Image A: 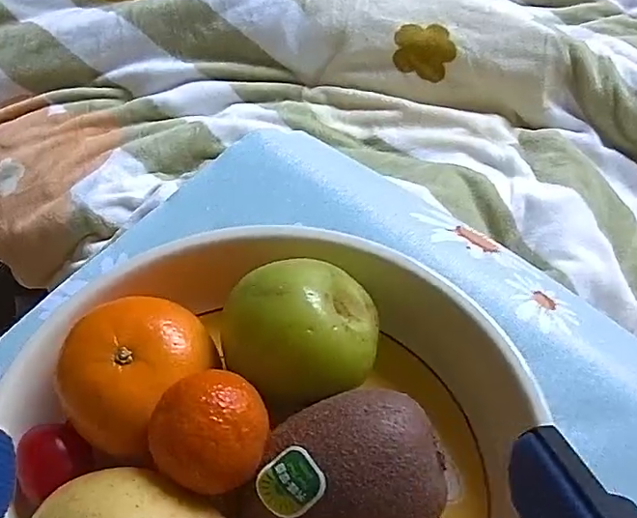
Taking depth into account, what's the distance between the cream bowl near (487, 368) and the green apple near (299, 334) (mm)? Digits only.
66
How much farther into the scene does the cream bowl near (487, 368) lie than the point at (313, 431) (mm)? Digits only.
31
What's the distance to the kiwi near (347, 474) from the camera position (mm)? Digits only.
154
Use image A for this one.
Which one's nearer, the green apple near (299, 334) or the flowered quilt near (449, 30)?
green apple
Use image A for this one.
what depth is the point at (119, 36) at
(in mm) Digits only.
629
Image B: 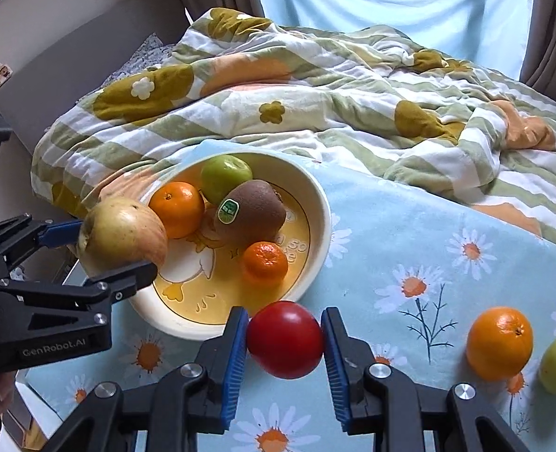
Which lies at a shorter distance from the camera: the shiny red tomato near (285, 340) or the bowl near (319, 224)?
shiny red tomato
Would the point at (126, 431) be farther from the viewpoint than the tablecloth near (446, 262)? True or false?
false
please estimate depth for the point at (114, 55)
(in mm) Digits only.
965
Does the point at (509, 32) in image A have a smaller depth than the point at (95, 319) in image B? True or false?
false
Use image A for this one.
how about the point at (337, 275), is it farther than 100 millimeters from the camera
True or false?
true
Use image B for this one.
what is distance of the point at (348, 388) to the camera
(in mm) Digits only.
68
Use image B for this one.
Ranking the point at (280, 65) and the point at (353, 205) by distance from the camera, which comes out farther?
point at (280, 65)
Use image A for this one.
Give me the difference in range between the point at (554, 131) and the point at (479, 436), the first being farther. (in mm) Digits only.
333
